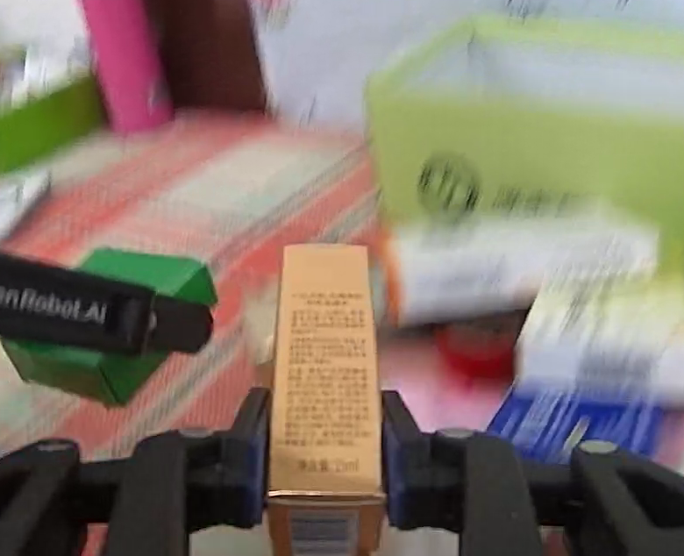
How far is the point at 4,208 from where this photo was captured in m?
0.462

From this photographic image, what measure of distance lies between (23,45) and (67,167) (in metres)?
0.367

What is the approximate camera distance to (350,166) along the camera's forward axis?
18.74 inches

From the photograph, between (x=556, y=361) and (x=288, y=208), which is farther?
(x=288, y=208)

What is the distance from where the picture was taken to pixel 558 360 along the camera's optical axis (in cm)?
22.0

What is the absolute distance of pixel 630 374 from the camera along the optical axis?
21.0 cm

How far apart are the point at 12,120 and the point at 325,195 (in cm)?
33.3

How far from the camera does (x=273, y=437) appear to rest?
0.120 metres

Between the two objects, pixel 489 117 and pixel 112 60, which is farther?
pixel 112 60

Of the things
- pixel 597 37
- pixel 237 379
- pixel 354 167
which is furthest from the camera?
pixel 354 167

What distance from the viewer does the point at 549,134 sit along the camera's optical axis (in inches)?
11.94

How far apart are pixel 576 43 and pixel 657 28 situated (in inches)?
2.35

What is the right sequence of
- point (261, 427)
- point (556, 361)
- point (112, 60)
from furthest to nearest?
point (112, 60) → point (556, 361) → point (261, 427)

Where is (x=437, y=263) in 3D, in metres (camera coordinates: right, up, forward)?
(0.037, 0.006, 0.253)

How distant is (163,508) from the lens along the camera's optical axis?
74 millimetres

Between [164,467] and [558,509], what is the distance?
5.7cm

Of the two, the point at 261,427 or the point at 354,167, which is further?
the point at 354,167

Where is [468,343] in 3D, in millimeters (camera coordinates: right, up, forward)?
(54, -28, 273)

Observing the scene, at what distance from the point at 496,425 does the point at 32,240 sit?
0.374 m

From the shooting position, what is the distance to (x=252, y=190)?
0.465 metres

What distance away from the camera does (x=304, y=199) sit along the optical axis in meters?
0.438

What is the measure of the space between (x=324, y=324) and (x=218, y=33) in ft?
1.696

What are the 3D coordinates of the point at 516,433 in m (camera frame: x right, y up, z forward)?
(0.056, -0.050, 0.201)
